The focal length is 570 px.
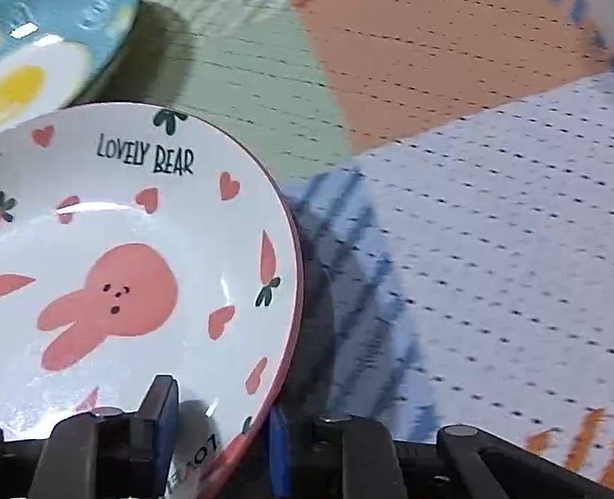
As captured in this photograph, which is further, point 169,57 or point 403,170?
point 169,57

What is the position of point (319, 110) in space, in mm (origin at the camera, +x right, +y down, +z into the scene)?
(6, -59, 245)

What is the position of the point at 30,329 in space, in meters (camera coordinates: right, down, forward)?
(-0.094, 0.028, 0.183)

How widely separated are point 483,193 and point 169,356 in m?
0.122

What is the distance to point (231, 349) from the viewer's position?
0.158m

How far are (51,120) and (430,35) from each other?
0.173 m

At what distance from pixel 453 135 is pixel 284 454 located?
159mm

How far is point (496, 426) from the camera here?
0.158 m

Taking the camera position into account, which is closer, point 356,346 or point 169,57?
point 356,346

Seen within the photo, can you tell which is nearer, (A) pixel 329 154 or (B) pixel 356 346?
(B) pixel 356 346

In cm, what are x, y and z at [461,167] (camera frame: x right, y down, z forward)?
(5.8, -3.0, 21.2)

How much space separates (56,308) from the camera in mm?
187

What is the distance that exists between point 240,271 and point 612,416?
4.74 inches

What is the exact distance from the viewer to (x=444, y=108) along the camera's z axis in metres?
0.230

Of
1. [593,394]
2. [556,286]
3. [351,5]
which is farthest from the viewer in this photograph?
[351,5]

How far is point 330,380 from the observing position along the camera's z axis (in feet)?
0.584

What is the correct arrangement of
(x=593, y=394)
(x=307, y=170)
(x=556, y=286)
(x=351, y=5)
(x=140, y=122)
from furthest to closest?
(x=351, y=5)
(x=307, y=170)
(x=140, y=122)
(x=556, y=286)
(x=593, y=394)

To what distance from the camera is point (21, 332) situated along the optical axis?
0.602 feet

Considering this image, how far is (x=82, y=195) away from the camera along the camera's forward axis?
0.211 m

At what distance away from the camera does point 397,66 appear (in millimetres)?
250

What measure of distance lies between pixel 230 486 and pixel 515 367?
0.092m

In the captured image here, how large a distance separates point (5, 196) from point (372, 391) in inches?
6.32

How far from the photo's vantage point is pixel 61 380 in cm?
17.0
